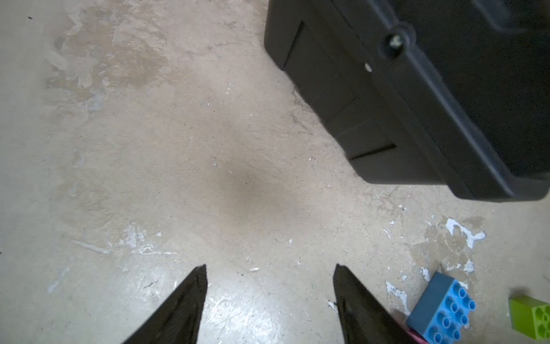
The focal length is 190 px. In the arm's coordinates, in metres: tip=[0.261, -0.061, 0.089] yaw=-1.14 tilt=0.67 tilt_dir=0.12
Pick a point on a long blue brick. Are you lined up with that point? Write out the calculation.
Long blue brick: pixel (443, 310)
Where the gripper would land if lowered vertically: (252, 244)
Offset right in the picture ≈ 0.183 m
Offset up in the picture ≈ -0.062 m
Picture right, in the arm's axes = (cos(yaw), sin(yaw)) = (cos(-1.14), sin(-1.14)) = (0.418, -0.909)
Picture up, in the arm's axes = (-sin(yaw), cos(yaw)) = (0.909, 0.418)
Move = offset right × picture right + offset up × picture up = 0.183 × (0.418, -0.909) + (-0.062) × (0.909, 0.418) = (0.020, -0.192) m
Goal = tip + move = (0.261, -0.061) + (0.020, -0.192) = (0.281, -0.253) m
Distance to move = √(0.020² + (-0.192)²) = 0.193 m
Lined up (within 0.02 m)? 0.193 ≥ 0.02, so no
